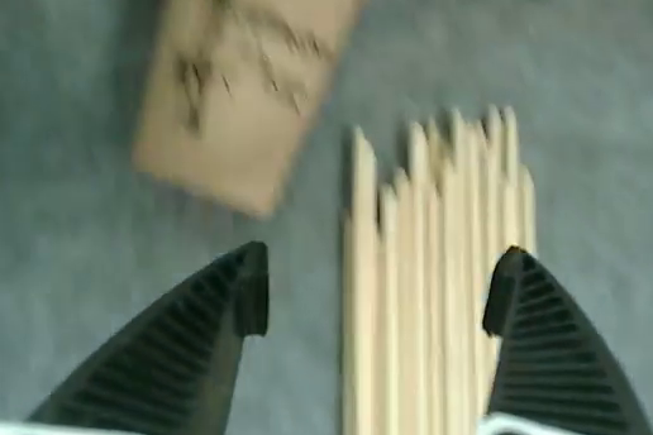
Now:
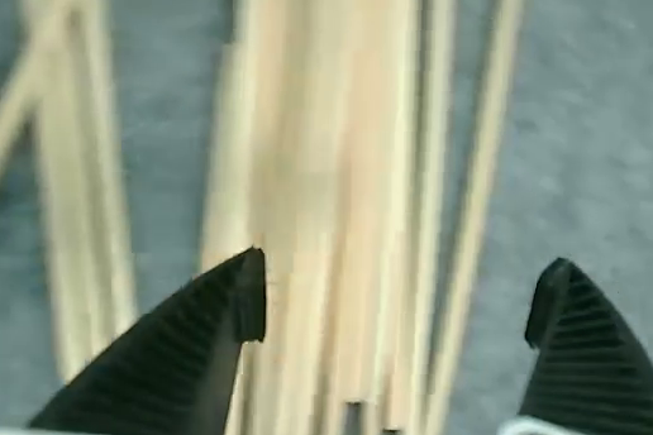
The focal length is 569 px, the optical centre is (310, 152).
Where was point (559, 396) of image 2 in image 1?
on the gripper
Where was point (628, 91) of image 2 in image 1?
out of view
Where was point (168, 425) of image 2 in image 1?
on the gripper
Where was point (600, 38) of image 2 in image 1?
out of view
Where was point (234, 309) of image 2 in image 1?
on the gripper
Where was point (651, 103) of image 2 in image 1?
out of view
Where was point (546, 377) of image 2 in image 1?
on the gripper
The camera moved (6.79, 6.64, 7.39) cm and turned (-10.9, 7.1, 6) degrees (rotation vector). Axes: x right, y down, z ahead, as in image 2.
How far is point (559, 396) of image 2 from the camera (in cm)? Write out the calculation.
In image 1: it moves with the camera, so can't triangulate
Estimated depth ≈ 8.4 cm
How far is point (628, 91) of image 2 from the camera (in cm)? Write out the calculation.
In image 1: out of view, so can't triangulate
Estimated depth ≈ 20.0 cm
